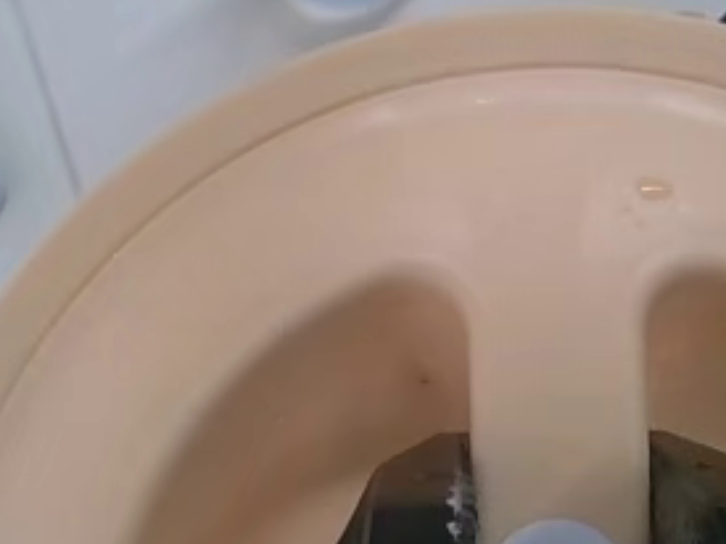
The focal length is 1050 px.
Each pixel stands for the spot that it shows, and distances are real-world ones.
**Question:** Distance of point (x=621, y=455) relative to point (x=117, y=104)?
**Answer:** ~43.4 centimetres

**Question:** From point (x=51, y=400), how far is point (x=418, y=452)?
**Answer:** Straight line: 3.9 centimetres.

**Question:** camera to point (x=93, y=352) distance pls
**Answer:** About 10.8 centimetres.

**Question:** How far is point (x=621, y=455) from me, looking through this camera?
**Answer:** Close to 9.2 centimetres.

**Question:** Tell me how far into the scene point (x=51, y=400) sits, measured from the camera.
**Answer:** Point (x=51, y=400) sits about 10.8 centimetres away.

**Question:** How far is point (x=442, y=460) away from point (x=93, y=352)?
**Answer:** Looks like 3.9 centimetres.

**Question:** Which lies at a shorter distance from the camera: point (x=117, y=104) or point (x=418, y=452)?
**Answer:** Point (x=418, y=452), by the look of it.

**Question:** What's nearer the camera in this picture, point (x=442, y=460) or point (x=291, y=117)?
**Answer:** Point (x=442, y=460) is closer.

